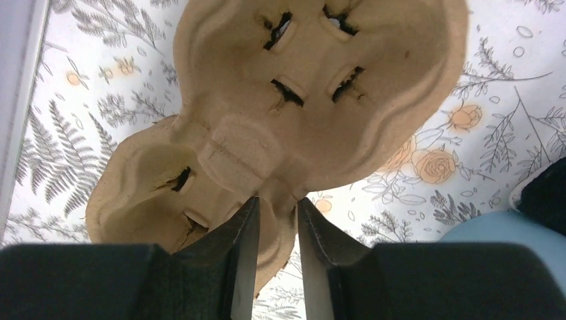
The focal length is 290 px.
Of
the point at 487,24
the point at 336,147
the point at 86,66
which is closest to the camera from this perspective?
the point at 336,147

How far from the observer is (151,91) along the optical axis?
203 mm

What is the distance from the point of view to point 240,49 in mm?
143

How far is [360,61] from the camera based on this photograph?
0.462 feet

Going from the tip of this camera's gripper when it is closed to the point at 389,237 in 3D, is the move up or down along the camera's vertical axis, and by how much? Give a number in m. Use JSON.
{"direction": "down", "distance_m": 0.042}

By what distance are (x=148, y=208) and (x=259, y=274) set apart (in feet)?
0.25

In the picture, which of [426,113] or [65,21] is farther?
[65,21]

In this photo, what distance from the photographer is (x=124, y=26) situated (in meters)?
0.19

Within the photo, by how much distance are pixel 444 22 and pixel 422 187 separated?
137 mm

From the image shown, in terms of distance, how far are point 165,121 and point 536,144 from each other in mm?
243

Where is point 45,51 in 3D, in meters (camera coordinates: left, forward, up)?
(0.167, 0.198, 0.078)

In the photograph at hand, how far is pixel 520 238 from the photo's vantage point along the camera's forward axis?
0.19 meters

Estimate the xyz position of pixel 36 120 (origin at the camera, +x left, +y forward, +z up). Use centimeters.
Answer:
(19.0, 21.7, 3.3)

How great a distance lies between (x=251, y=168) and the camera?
14.2cm

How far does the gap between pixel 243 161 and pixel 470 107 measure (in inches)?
6.22

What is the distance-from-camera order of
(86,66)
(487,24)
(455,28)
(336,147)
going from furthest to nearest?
(86,66) > (487,24) > (336,147) > (455,28)

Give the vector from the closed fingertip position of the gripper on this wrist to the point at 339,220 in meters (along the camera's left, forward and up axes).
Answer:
(-0.046, 0.081, -0.027)

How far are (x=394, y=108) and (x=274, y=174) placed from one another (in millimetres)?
62

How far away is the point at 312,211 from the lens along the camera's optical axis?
12.0cm

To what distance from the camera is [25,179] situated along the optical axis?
237mm

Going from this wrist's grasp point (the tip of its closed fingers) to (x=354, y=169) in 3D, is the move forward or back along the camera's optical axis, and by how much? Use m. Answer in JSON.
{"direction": "back", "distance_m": 0.019}

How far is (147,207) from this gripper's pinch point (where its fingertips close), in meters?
0.08

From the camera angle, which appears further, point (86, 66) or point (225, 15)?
point (86, 66)

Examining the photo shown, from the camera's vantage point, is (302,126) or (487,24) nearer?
(302,126)

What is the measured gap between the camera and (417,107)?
4.64 inches

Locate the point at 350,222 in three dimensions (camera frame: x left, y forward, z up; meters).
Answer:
(-0.053, 0.231, -0.048)

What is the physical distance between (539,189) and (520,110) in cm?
5.7
